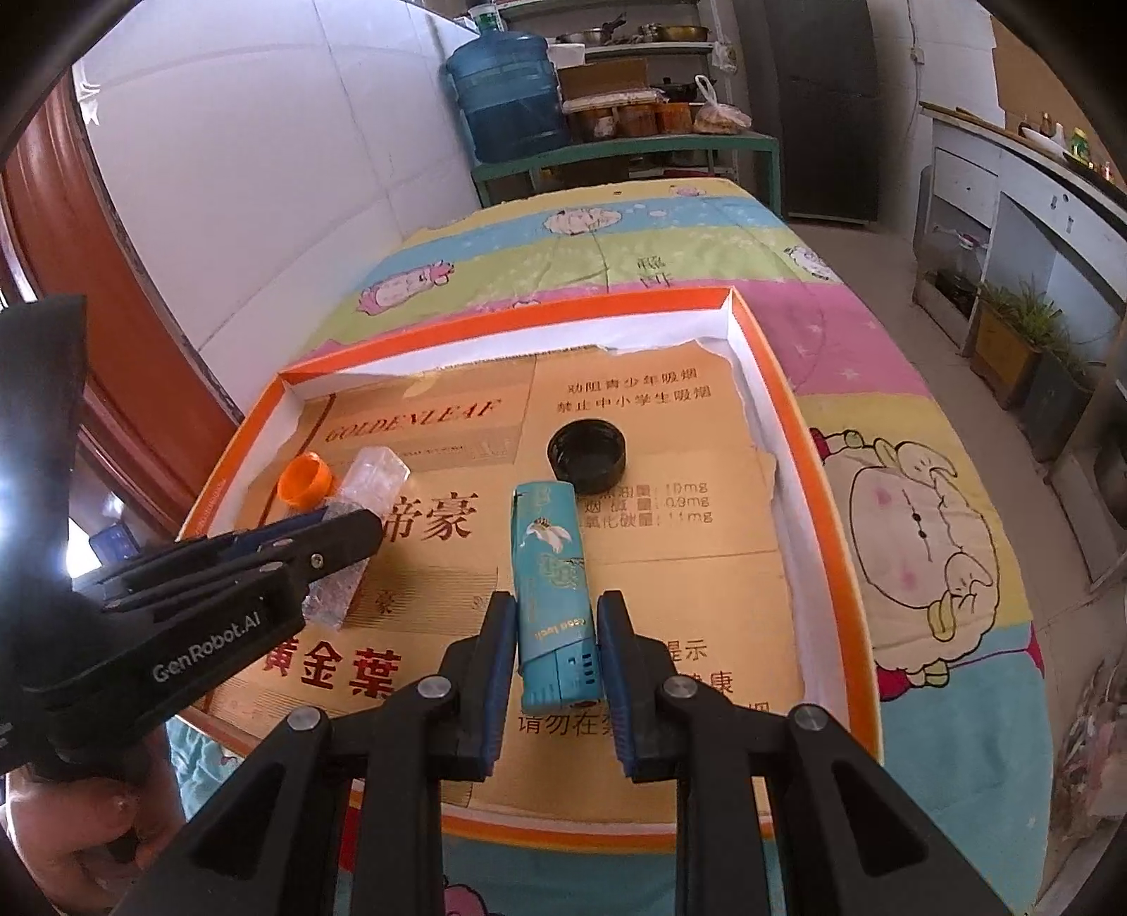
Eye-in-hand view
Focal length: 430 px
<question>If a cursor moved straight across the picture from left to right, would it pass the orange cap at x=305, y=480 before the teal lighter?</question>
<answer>yes</answer>
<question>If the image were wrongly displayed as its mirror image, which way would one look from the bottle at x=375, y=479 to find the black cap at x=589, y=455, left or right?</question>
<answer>left</answer>
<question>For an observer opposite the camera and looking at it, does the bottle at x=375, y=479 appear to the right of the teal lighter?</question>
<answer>yes</answer>
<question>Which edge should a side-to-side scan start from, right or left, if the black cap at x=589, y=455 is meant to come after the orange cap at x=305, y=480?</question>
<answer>left</answer>
